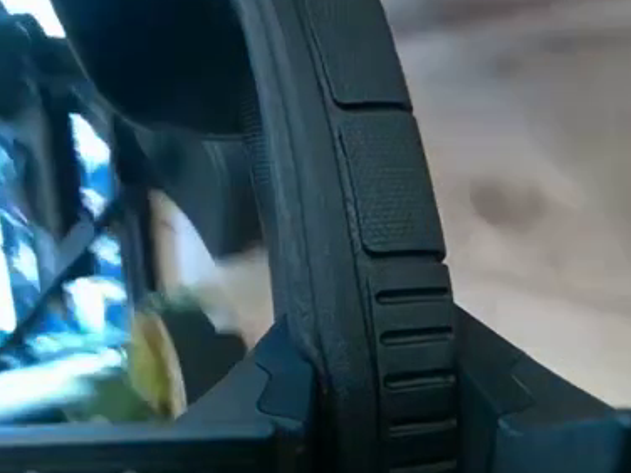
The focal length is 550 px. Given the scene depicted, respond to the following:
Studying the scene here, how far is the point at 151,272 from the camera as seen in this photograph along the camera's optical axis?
58.4cm

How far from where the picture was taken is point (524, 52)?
0.180 m

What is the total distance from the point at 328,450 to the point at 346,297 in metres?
0.020

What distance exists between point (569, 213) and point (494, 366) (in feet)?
0.399

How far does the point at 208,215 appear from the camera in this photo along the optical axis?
350mm

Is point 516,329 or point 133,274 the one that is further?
point 133,274

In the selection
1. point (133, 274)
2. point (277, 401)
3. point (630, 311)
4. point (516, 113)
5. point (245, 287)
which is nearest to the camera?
point (277, 401)

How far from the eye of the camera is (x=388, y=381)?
0.071 metres

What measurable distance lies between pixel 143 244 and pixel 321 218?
531 mm

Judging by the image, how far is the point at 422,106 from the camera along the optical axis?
22.4 cm

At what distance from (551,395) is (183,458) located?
4.8 cm

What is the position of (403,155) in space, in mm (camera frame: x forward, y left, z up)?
(80, -13, 12)

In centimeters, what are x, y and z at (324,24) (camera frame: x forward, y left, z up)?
(8.1, -0.1, 3.2)

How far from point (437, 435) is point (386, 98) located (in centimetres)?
4.8

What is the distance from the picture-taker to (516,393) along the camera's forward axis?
0.065 metres

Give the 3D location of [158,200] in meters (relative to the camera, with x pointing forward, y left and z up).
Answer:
(0.550, 0.159, 0.037)

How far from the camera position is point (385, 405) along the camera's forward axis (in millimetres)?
70

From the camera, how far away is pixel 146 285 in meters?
0.583

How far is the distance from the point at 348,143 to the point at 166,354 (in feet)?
1.060

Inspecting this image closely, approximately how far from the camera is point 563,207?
0.177 meters

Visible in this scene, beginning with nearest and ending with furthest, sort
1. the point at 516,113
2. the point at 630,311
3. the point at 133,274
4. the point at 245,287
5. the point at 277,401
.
the point at 277,401 < the point at 630,311 < the point at 516,113 < the point at 245,287 < the point at 133,274

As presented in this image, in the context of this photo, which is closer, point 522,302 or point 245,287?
point 522,302
